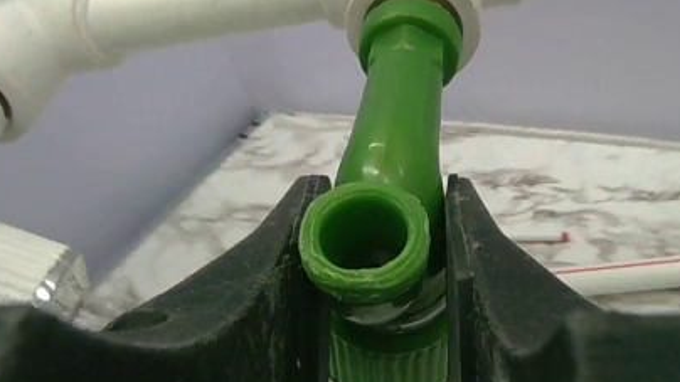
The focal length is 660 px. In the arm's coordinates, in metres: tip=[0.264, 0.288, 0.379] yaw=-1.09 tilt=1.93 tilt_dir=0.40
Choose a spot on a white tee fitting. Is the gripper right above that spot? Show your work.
White tee fitting: at (17, 39)
Where the gripper would land: (388, 197)
Offset right in the picture ≈ -0.120 m
Offset up in the picture ≈ 0.079 m
Picture right, in the arm's axes = (cos(yaw), sin(yaw)) = (cos(-1.09), sin(-1.09)) = (0.462, -0.887)
Picture up, in the arm's axes = (-sin(yaw), cos(yaw)) = (0.887, 0.462)
Move = offset right · picture right + offset up · picture up = -0.120 · (0.462, -0.887) + 0.079 · (0.887, 0.462) = (0.015, 0.143) m
Target = tip + move = (0.264, 0.288) + (0.015, 0.143) = (0.279, 0.431) m
Length of the move = √(0.015² + 0.143²) = 0.144 m
Lined up (within 0.02 m)? 0.144 ≥ 0.02, so no
